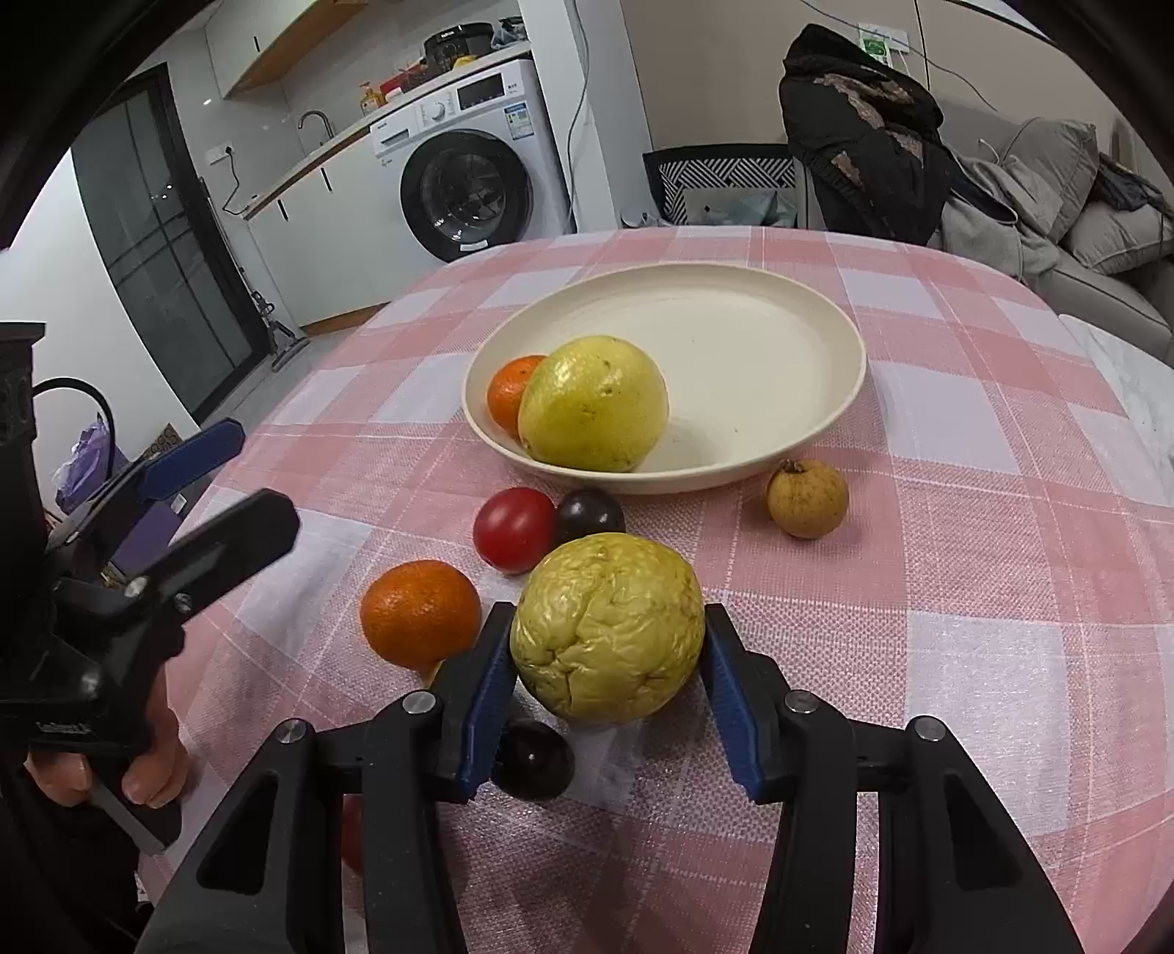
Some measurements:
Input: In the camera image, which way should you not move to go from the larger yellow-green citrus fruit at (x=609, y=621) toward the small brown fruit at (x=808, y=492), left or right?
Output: Left
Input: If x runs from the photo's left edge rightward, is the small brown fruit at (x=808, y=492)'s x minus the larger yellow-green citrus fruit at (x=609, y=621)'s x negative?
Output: No
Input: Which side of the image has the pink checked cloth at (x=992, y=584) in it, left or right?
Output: Right
